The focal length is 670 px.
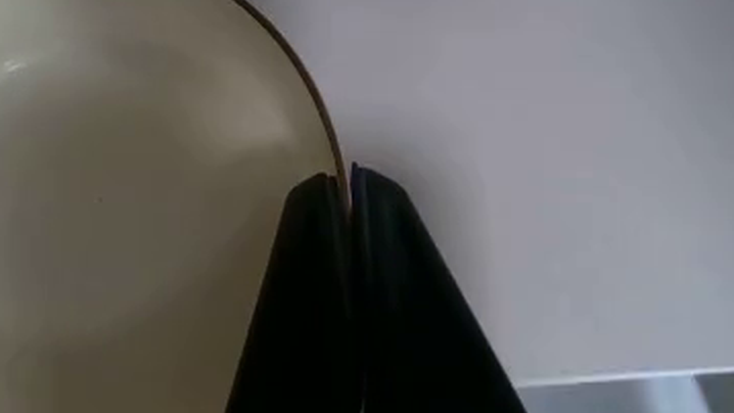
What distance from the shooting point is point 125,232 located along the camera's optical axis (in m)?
0.16

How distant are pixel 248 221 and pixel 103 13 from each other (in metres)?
0.06

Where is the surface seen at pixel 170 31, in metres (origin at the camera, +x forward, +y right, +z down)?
(0.147, -0.044, -0.039)

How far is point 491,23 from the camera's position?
178 mm

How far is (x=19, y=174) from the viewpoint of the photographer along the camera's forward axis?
159 mm

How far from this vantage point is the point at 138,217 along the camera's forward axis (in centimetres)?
15.8

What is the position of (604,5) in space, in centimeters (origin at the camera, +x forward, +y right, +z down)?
(17.7, 6.0, -5.1)

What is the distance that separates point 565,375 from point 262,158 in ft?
0.31

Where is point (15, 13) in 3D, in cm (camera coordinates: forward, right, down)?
(14.9, -8.3, -4.6)

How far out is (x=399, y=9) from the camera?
17.9 centimetres

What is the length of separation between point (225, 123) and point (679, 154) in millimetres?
112

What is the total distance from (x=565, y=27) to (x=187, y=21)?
0.316 ft

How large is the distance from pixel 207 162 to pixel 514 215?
79 mm

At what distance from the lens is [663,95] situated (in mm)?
175

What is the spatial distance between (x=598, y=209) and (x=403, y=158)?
50 millimetres

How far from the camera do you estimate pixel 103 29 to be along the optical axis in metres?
0.15

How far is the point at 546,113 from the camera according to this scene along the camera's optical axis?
17.6cm

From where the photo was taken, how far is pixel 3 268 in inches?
6.25
